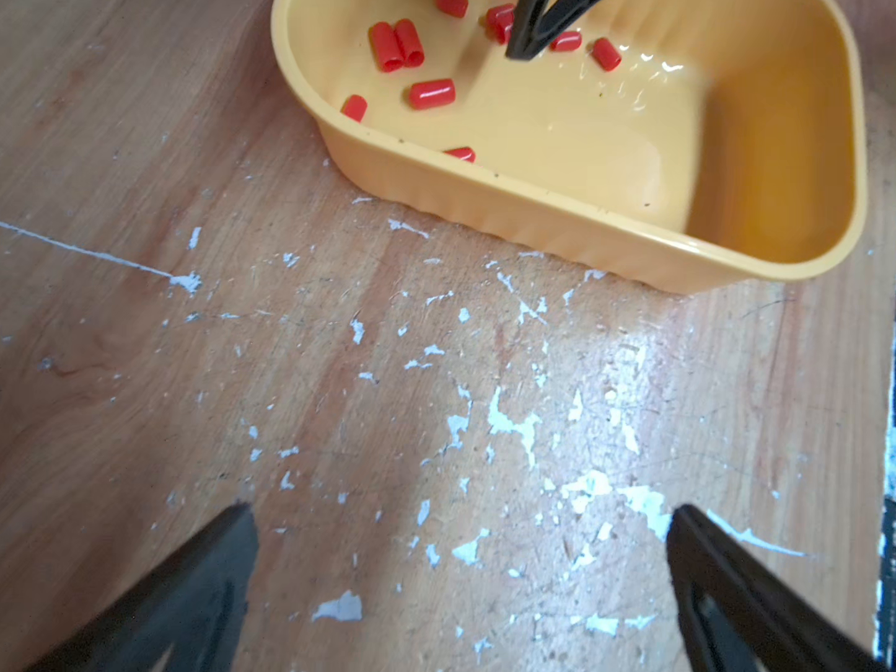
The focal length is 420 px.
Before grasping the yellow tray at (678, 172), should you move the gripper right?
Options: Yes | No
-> Yes
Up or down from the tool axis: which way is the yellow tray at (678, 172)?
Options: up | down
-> up
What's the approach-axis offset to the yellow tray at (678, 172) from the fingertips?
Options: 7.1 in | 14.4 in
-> 7.1 in
